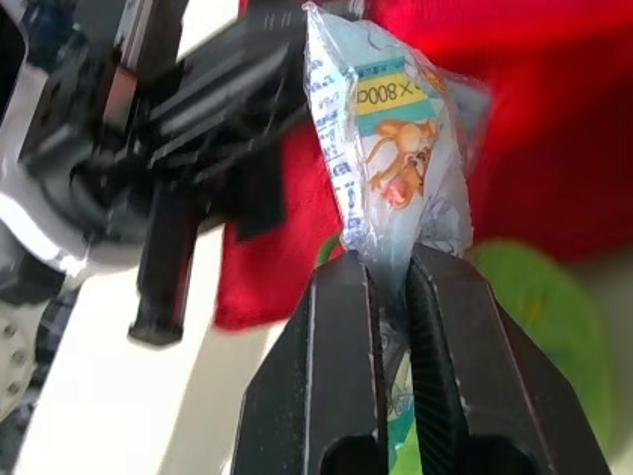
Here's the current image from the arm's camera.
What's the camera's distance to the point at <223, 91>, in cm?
14 centimeters
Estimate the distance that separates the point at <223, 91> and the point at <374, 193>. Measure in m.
0.07 meters
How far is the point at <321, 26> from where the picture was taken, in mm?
107 millimeters
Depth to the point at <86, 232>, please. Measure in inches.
7 inches
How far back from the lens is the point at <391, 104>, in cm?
9 centimeters
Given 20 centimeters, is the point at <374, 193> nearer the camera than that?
Yep
